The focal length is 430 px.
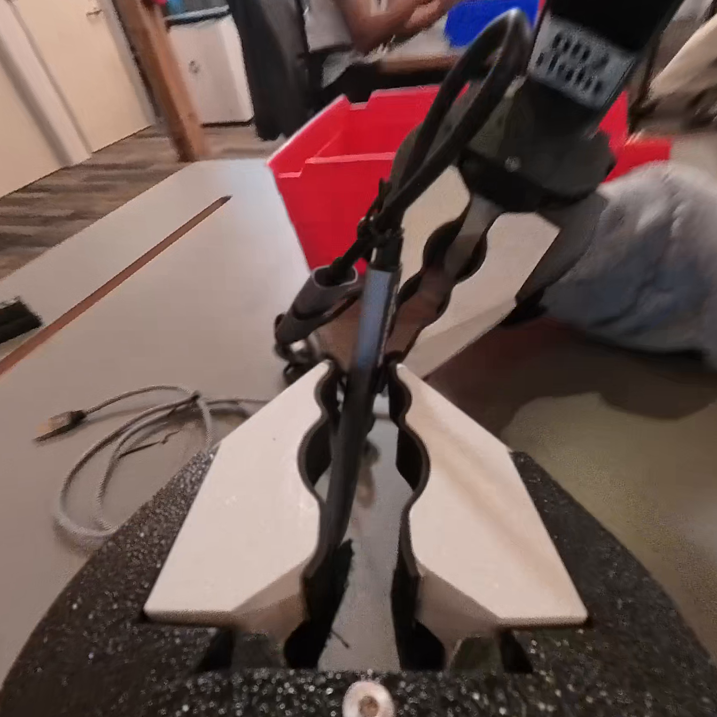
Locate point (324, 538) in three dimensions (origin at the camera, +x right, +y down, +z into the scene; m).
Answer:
(-0.006, 0.032, 0.072)

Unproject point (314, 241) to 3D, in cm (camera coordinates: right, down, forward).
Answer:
(-3.8, -10.0, 40.0)

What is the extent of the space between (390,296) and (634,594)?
0.285ft

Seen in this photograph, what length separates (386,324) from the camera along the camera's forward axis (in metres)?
0.124

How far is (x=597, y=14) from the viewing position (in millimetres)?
171

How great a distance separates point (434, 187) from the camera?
0.191 m

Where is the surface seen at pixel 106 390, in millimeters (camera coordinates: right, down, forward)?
(-197, 27, 338)

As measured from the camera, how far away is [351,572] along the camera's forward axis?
19.7cm

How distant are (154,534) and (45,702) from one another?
27mm

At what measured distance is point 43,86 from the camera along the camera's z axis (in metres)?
3.786

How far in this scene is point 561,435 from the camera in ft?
0.797

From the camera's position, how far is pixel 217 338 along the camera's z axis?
1.217 feet

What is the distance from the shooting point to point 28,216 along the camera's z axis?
124.34 inches

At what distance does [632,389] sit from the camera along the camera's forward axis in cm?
26.2
